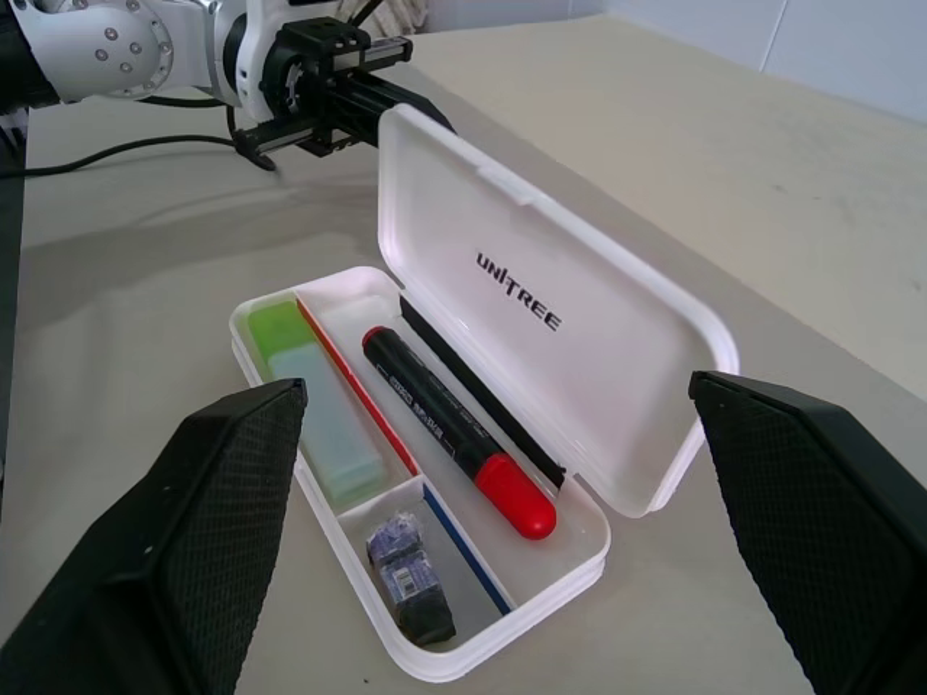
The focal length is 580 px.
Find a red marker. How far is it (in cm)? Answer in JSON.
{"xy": [449, 420], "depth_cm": 24.3}
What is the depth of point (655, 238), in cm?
39.8
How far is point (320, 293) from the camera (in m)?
0.310
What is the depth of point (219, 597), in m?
0.066
